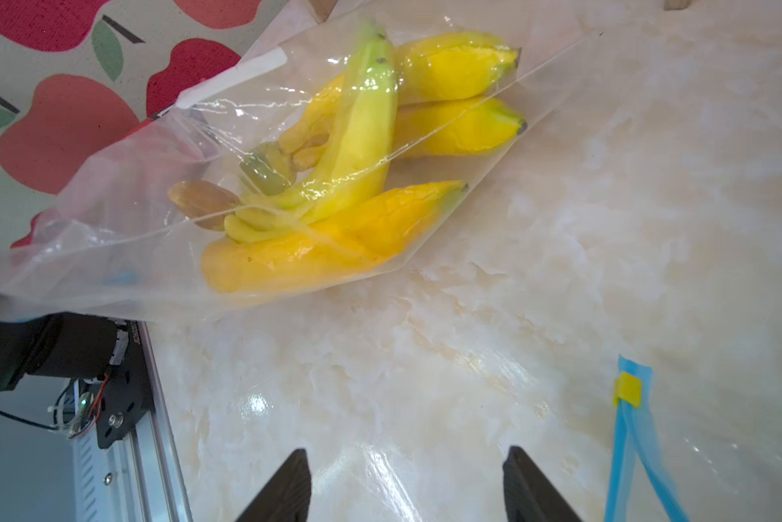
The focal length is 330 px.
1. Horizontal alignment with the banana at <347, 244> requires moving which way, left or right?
Left.
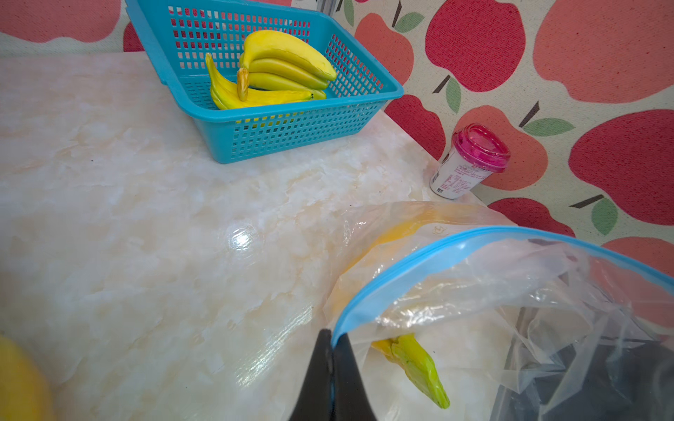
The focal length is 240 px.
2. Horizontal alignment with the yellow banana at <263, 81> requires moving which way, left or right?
Left.
